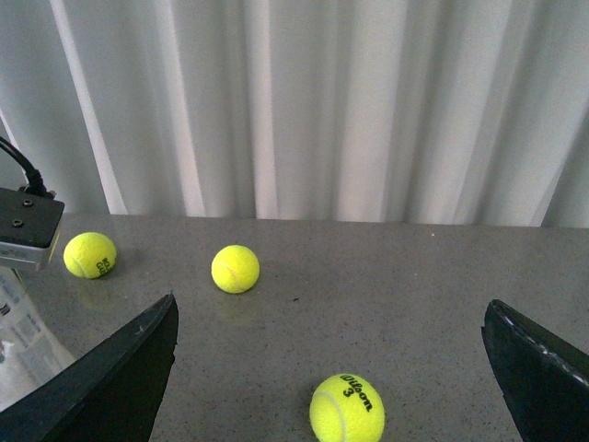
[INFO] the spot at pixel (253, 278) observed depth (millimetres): 528
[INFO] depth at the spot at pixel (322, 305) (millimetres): 517
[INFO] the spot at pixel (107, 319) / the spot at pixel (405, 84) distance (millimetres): 577
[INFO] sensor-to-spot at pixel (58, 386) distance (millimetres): 66
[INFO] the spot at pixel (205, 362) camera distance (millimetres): 429
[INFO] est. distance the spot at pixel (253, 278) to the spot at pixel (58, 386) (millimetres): 465
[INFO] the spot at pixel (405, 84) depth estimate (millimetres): 605
